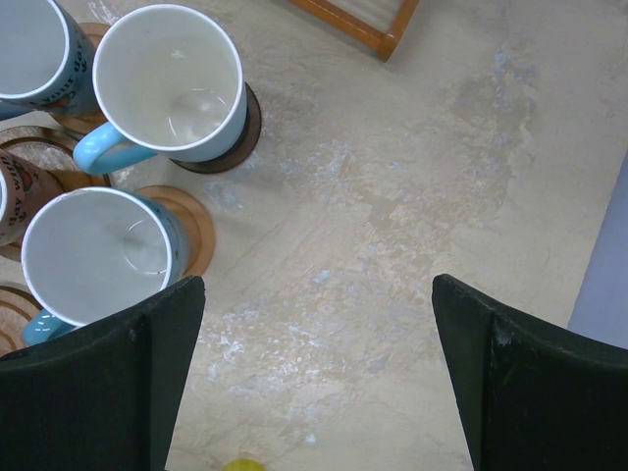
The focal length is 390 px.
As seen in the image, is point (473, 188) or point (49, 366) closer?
point (49, 366)

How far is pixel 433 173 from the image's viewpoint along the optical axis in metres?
0.351

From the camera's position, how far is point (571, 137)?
1.200ft

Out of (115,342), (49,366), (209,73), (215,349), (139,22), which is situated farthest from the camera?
(215,349)

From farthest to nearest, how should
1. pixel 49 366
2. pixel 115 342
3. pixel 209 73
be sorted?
pixel 209 73, pixel 115 342, pixel 49 366

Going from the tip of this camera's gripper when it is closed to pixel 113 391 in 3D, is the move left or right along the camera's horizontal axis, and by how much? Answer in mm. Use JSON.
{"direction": "left", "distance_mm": 45}

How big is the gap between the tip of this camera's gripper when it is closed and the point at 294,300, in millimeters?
197

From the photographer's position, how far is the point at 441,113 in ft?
1.146

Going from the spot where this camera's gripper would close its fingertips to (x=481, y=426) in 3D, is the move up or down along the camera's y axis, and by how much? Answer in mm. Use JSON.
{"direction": "down", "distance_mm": 35}

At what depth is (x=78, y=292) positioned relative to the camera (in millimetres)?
242

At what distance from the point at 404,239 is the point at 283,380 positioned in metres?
0.167

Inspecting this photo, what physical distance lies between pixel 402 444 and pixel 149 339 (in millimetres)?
331

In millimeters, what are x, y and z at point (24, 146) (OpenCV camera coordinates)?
(-235, -74, 302)

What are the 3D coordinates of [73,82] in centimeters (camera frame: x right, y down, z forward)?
(-15.5, -9.9, 23.8)

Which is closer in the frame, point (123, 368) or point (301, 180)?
point (123, 368)

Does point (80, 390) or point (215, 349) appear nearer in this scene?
point (80, 390)

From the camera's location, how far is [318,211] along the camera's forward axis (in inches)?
13.42

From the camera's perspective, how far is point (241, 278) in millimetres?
336

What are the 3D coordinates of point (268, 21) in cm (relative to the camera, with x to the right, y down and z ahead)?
(-4.5, -18.8, 32.7)

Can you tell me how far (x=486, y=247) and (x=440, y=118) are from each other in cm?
12.8

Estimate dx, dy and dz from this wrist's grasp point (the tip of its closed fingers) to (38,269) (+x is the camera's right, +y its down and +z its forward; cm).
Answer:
(-16.1, 0.1, 6.9)

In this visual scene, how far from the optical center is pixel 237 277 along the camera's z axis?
13.21 inches

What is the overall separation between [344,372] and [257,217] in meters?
0.161

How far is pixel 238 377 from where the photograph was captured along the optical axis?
34.0 centimetres

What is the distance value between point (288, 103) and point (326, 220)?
0.106 m

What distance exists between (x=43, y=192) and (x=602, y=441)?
0.319 meters

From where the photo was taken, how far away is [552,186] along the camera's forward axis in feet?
1.200
